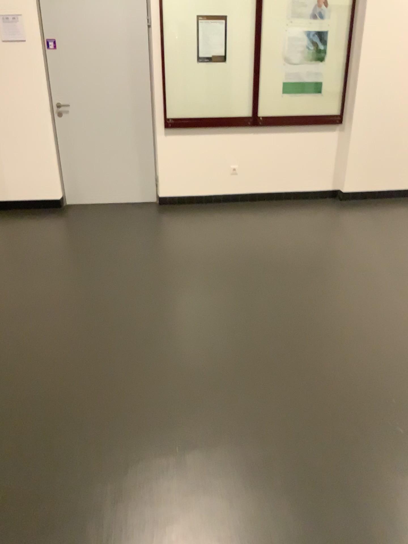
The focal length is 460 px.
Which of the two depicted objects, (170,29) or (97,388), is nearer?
(97,388)

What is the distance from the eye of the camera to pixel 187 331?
257cm

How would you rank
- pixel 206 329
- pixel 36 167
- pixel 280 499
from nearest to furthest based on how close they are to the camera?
pixel 280 499 < pixel 206 329 < pixel 36 167

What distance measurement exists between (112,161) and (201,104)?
110 cm

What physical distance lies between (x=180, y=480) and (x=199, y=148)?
3688 millimetres

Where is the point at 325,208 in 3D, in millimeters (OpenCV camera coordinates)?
(1243, -589, 4641)

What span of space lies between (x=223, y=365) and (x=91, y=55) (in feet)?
11.4

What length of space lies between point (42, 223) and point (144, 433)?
9.74 ft

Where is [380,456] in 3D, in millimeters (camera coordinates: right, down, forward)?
(686, 739, 1763)

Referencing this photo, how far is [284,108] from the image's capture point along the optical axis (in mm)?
4645

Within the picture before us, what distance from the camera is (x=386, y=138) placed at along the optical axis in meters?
4.80

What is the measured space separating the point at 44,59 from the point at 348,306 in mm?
3545

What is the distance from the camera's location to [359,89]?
4.52 m

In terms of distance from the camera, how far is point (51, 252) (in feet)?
11.9

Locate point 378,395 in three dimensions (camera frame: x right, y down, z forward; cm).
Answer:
(80, 59, 208)

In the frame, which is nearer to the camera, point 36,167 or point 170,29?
point 170,29

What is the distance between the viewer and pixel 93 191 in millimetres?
4898

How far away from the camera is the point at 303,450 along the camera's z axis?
70.3 inches

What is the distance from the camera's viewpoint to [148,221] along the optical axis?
14.2ft

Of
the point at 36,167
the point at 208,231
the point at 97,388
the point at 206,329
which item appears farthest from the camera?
the point at 36,167

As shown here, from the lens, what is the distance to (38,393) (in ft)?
6.91

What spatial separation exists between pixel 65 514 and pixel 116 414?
0.49 m

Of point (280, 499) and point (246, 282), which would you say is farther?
point (246, 282)
